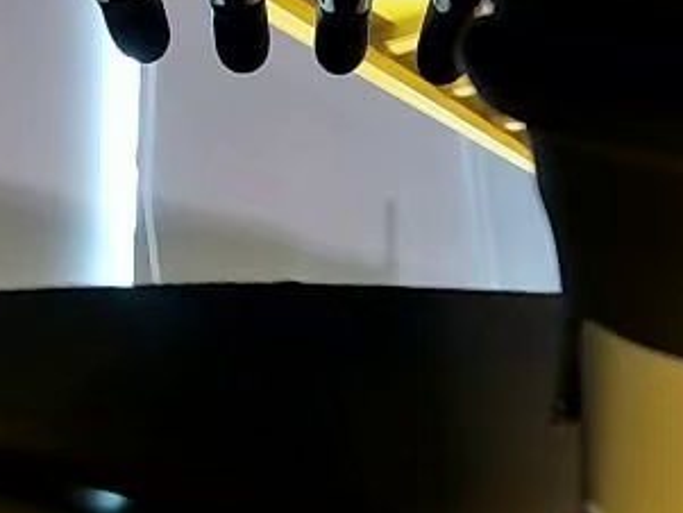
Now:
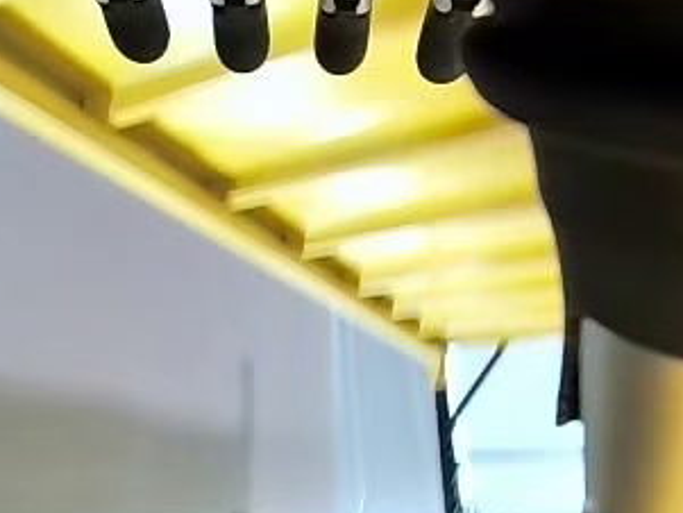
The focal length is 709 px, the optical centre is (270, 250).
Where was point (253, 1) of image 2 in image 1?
on the gripper
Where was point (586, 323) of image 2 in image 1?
on the gripper
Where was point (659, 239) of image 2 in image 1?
on the gripper
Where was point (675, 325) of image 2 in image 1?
on the gripper
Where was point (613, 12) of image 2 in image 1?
on the gripper
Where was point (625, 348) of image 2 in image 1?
on the gripper
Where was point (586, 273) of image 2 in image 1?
on the gripper
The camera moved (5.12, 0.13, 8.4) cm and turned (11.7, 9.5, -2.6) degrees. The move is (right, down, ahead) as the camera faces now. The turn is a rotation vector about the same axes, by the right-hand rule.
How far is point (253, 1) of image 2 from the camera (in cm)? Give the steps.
In image 1: it moves with the camera, so can't triangulate
Depth by eye ≈ 18.1 cm
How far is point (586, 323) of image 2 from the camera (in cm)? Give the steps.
In image 1: it moves with the camera, so can't triangulate
Depth by eye ≈ 7.1 cm
